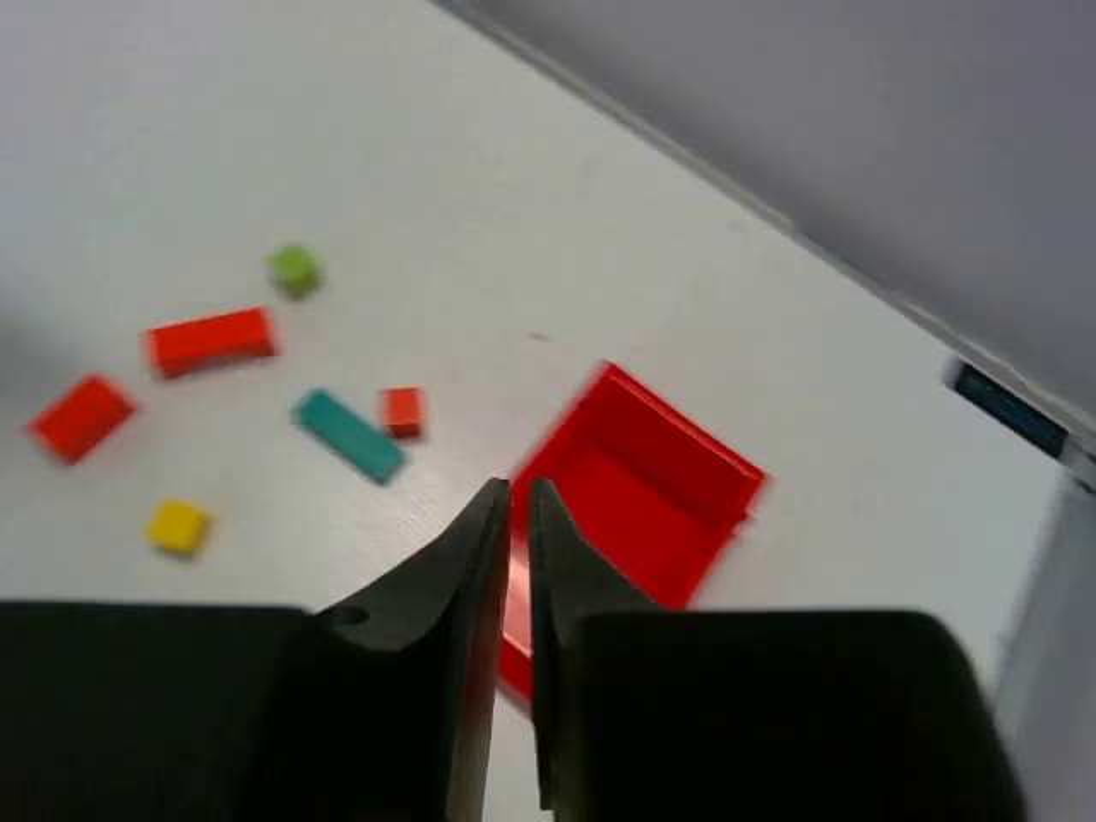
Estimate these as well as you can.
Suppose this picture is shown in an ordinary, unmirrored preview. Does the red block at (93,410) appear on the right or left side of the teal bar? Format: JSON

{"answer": "left"}

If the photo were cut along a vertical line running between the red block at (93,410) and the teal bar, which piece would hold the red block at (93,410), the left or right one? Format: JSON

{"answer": "left"}

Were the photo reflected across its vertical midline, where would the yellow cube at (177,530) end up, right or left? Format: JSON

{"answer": "right"}

